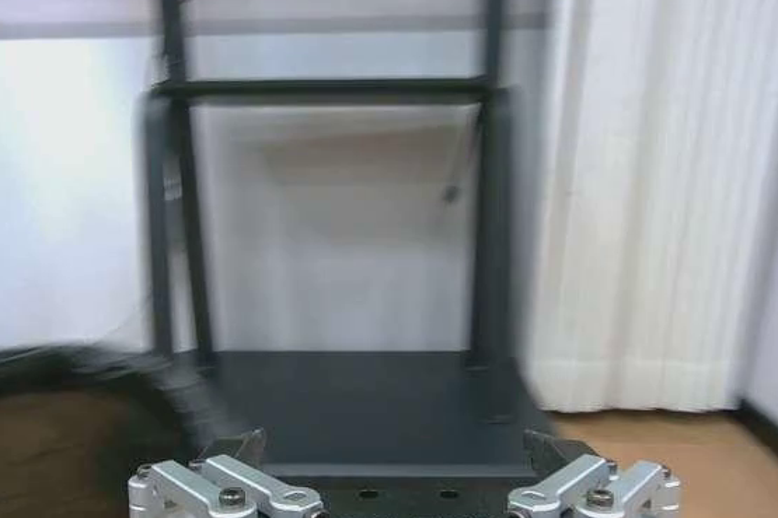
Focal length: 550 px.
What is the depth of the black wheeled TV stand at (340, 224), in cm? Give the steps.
True size ≈ 54.4 cm
Opposite edges: (149, 233), (510, 217)
Apparent size = √((510 - 149)² + (233 - 217)²) = 361 px
Distance = focal length · true size / apparent size = 550 · 54.4 / 361 = 82.9 cm
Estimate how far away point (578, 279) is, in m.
0.957
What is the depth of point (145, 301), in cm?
117.1
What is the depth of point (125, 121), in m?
1.059
